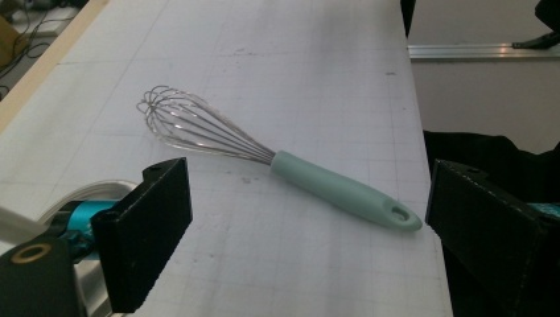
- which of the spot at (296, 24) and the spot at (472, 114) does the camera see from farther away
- My answer is the spot at (472, 114).
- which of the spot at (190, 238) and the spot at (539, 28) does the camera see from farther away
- My answer is the spot at (539, 28).
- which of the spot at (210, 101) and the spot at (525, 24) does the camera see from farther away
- My answer is the spot at (525, 24).
